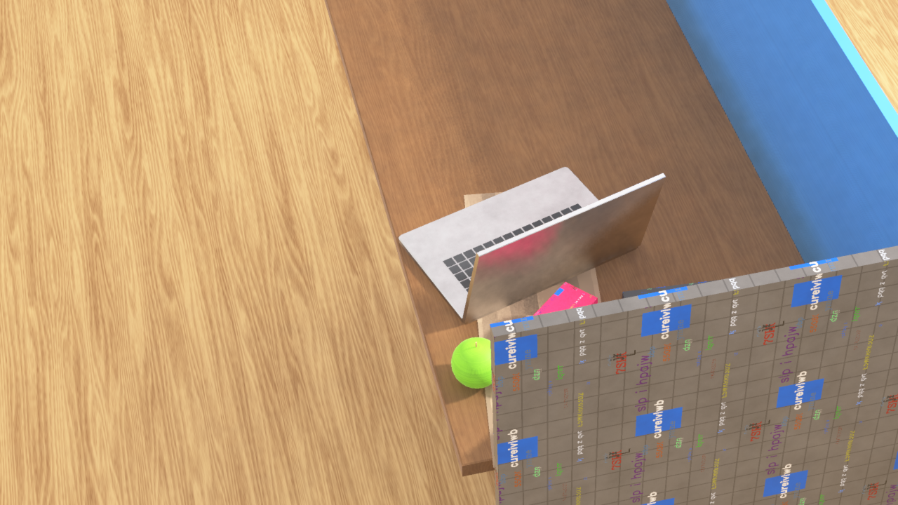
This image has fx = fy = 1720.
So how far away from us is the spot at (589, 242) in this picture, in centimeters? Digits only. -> 273
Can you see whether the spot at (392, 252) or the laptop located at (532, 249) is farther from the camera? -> spot at (392, 252)
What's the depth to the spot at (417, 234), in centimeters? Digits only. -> 288
